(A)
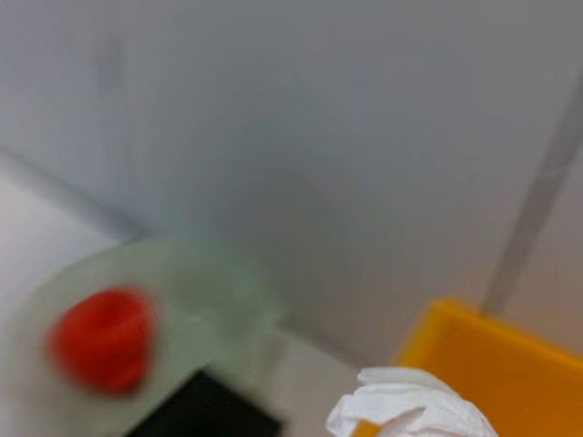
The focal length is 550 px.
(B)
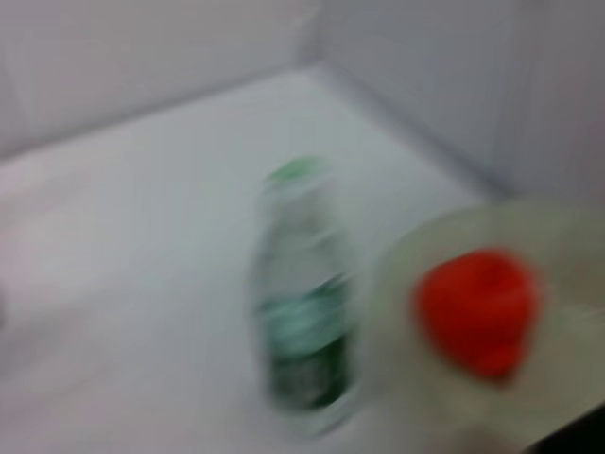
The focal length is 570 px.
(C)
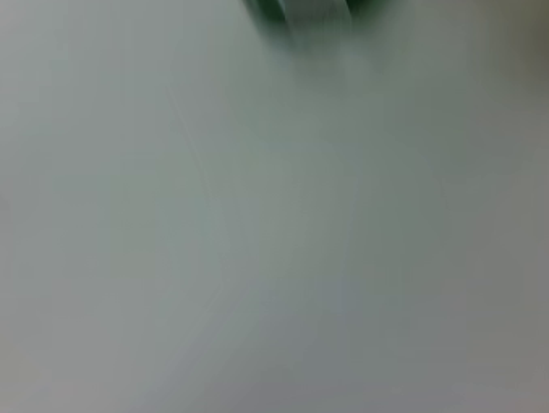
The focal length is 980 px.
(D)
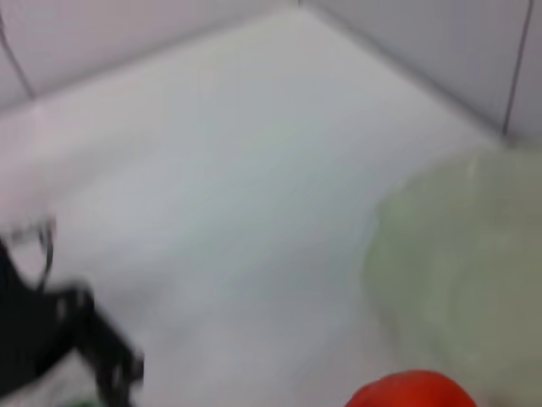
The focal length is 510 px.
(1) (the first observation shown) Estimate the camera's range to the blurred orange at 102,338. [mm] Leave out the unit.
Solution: 436
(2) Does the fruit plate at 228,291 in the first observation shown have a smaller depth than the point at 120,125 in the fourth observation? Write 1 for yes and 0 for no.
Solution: 1
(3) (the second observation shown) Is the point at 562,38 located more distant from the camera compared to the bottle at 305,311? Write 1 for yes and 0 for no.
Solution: 1
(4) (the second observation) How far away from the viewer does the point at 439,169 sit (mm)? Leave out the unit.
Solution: 606
